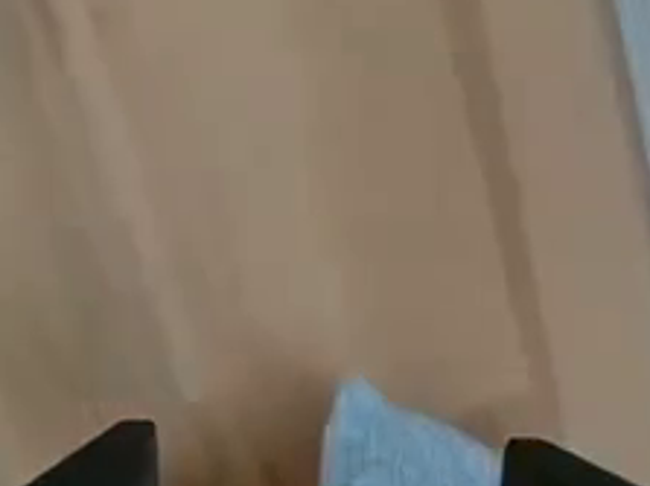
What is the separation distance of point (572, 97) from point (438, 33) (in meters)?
0.046

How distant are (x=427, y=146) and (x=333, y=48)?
3.6cm

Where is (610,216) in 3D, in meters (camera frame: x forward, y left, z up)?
(0.277, -0.081, 0.007)

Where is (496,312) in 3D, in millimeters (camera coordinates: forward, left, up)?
(258, -46, -19)

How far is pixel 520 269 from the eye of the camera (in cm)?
26.2

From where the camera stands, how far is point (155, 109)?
0.704ft

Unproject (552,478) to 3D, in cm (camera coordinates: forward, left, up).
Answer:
(9.1, -2.2, -2.3)

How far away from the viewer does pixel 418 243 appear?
0.247 m

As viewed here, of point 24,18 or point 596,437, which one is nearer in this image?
point 24,18

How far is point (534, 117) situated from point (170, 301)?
114mm

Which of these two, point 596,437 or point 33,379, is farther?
point 596,437

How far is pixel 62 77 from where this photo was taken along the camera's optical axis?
0.672ft

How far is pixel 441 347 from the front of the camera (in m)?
0.250

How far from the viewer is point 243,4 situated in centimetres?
22.4

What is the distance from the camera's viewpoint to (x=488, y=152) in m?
0.257

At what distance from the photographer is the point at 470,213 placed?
255 millimetres

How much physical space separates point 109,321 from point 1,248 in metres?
0.029

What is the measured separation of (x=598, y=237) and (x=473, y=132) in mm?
51

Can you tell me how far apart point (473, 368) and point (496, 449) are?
0.024m

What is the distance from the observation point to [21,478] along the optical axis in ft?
0.653
